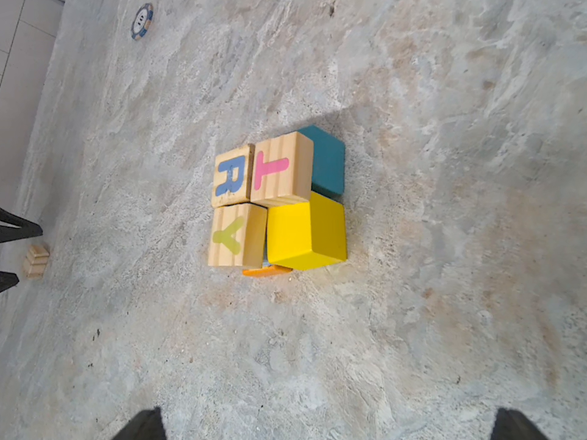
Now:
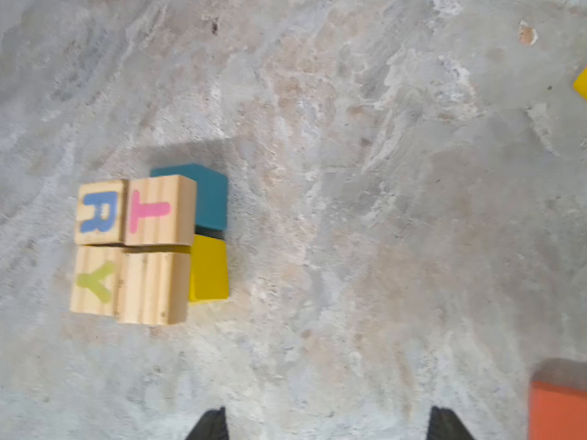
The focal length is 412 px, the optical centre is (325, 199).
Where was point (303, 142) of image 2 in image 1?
[419, 98]
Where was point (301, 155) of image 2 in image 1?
[417, 111]
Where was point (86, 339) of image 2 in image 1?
[223, 305]
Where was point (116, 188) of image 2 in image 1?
[244, 152]
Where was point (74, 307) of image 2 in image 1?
[211, 262]
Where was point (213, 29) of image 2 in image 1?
[330, 12]
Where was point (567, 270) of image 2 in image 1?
out of view
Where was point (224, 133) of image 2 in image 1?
[341, 104]
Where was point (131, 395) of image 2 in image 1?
[258, 357]
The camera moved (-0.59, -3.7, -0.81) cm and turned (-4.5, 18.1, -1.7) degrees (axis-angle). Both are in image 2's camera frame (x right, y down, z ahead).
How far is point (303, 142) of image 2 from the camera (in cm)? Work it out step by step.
Match in image 1: (419, 98)
Lens distortion: small, but non-square pixels can throw off triangulation
Estimated depth ≈ 22.2 cm
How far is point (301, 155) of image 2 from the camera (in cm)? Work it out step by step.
Match in image 1: (417, 111)
Lens distortion: small
With the camera's turn undone = (417, 111) rotated by (4.5, -18.1, 1.7) degrees = (289, 79)
Disparity in y = 79 - 155 = -76 px
Pixels from centre = 79 - 199 = -120 px
Depth = (focal length · move down - pixels from centre · move ahead) / disparity = (412 · (-3.7) - (-120) · (-0.81)) / (-76) = (-1524.4 - 97.2) / (-76) = -1621.6 / (-76) = 21.3 cm
